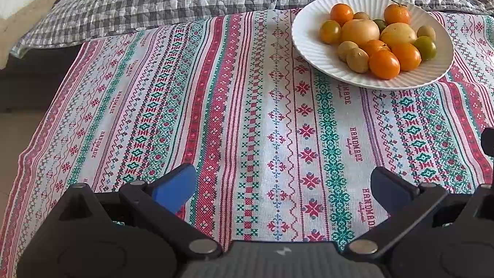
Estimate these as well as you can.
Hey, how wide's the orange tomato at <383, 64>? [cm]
~3 cm
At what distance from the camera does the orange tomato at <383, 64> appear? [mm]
~274 mm
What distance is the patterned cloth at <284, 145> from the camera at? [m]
~0.27 m
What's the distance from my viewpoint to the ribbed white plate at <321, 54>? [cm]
~32 cm
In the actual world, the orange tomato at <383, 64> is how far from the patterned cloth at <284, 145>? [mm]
~134 mm
